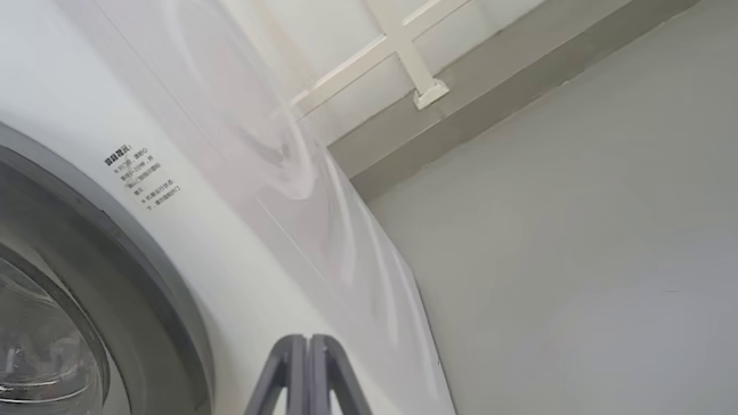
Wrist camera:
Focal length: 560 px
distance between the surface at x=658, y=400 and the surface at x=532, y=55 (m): 0.73
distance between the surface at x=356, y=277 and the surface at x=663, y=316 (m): 0.34
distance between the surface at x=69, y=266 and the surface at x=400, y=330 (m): 0.36
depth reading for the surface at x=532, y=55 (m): 1.11
